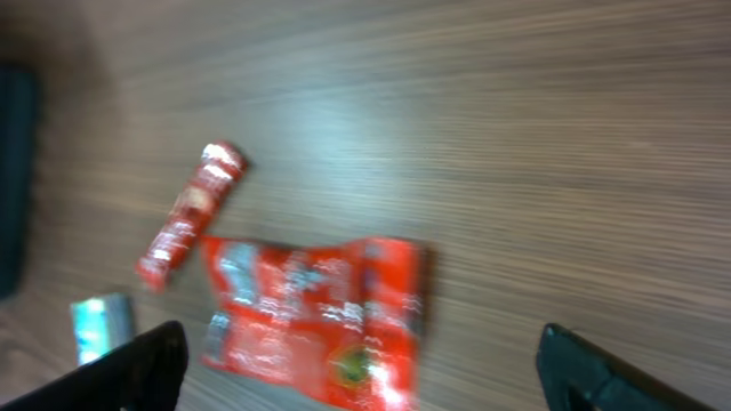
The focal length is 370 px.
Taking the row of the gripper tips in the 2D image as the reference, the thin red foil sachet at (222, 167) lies above it.
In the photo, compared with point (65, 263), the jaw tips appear lower.
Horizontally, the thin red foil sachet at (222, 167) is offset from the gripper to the left.
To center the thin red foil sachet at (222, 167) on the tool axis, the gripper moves 4.4 inches to the left and 0.9 inches down.
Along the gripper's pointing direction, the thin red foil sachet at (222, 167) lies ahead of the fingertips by 8.1 inches.
